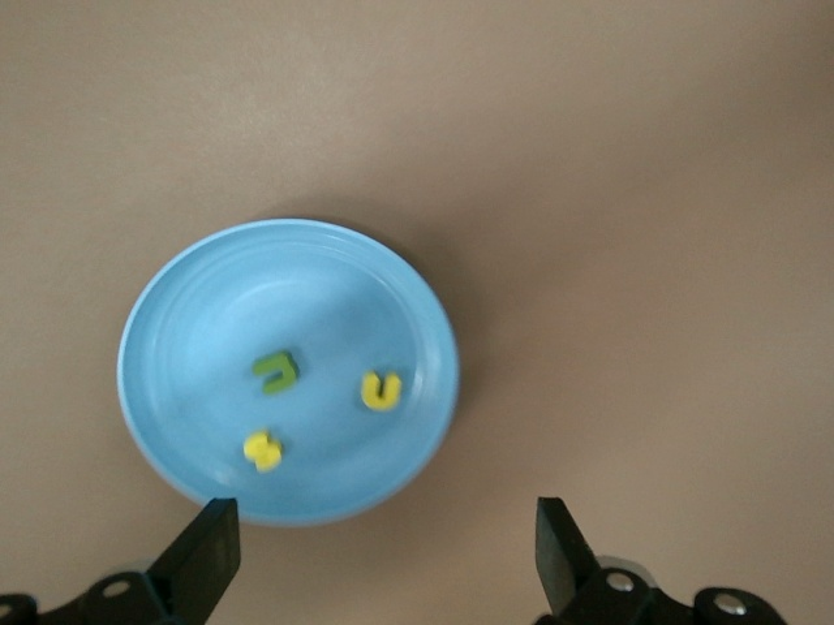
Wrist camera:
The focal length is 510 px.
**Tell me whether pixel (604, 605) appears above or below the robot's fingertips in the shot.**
Below

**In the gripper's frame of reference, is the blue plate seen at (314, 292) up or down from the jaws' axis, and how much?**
Up by 6.5 cm

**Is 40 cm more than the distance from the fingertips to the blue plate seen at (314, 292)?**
Yes

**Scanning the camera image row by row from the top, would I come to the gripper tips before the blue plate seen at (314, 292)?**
No

